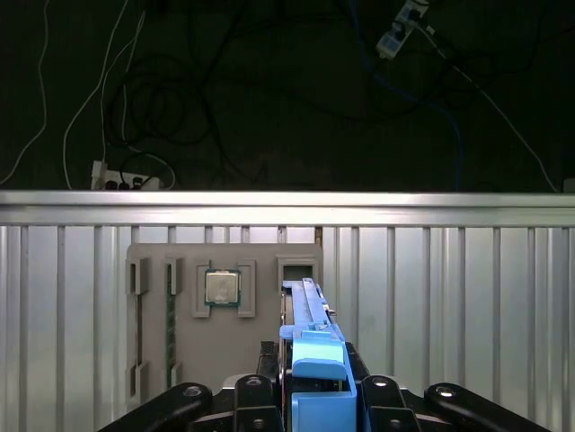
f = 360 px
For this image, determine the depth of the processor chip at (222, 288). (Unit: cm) 36.6
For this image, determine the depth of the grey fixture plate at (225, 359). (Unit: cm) 37.6
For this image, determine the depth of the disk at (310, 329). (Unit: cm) 14.6
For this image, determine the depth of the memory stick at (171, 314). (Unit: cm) 36.8
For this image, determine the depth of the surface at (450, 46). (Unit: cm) 124.6
